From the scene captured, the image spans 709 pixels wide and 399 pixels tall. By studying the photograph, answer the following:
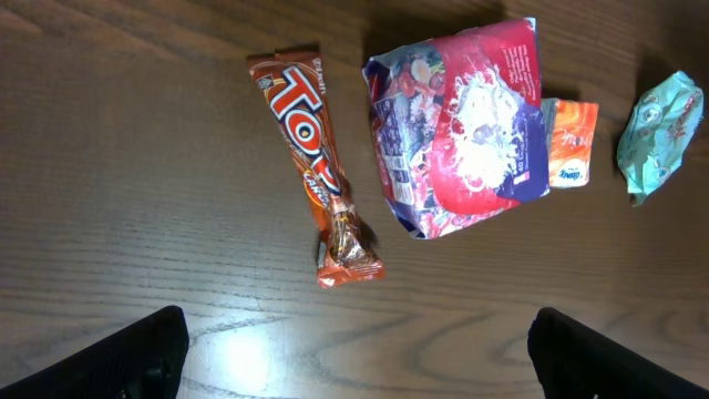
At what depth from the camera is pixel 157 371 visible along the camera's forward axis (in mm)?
83

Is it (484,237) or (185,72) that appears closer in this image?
(185,72)

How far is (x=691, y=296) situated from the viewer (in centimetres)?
44.8

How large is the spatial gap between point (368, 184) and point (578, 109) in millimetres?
189

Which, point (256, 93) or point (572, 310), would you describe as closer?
point (256, 93)

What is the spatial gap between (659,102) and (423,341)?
314 mm

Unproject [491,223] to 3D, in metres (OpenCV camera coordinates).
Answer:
(0.123, 0.021, 0.333)

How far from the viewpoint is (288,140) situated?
0.796 feet

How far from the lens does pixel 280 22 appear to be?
0.812 ft

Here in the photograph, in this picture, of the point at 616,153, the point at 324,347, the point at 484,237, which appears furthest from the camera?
the point at 616,153

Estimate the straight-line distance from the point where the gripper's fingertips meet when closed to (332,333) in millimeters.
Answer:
224

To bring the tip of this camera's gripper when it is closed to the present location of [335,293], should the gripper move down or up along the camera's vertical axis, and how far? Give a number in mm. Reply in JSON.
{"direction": "down", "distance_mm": 43}

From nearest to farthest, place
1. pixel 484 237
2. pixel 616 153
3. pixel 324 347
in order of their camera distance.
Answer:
1. pixel 324 347
2. pixel 484 237
3. pixel 616 153

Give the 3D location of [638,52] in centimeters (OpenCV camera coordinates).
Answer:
(27.7, -14.6, 35.1)

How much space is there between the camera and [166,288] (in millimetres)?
257

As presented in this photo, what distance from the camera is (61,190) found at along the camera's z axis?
0.23 m

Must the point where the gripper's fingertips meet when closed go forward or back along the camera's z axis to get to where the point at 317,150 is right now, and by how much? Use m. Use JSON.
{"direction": "forward", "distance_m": 0.146}

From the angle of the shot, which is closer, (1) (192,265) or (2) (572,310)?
(1) (192,265)

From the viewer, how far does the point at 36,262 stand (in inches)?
9.04

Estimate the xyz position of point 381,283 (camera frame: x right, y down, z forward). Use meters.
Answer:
(0.020, 0.071, 0.310)

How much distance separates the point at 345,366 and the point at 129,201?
216 mm

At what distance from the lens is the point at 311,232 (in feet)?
0.93

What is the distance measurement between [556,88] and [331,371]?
1.068ft

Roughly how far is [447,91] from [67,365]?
0.22 m

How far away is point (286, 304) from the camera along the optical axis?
287mm

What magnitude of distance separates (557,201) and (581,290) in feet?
0.37

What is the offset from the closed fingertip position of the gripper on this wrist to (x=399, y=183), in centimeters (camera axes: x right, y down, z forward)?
(2.9, -4.5, 15.2)
